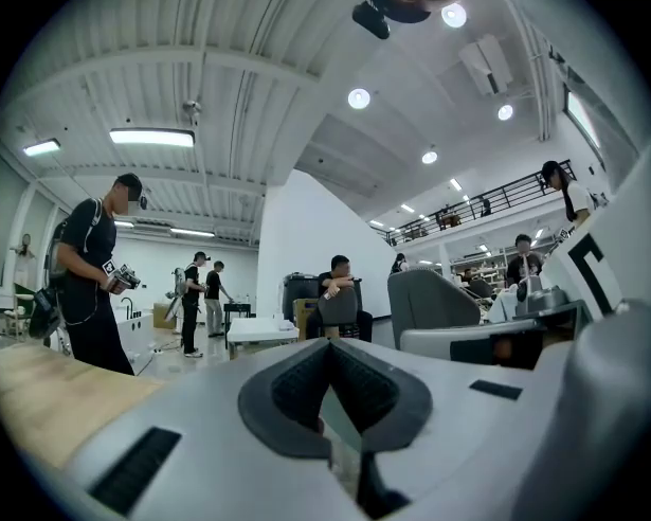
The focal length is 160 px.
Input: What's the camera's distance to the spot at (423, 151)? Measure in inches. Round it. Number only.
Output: 179
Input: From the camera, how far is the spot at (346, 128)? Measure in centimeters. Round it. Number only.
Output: 410
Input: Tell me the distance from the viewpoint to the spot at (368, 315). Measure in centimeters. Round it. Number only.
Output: 173
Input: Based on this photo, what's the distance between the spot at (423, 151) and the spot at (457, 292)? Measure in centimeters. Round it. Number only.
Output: 652
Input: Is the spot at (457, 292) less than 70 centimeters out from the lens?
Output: yep
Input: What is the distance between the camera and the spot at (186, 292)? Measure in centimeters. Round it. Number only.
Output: 204
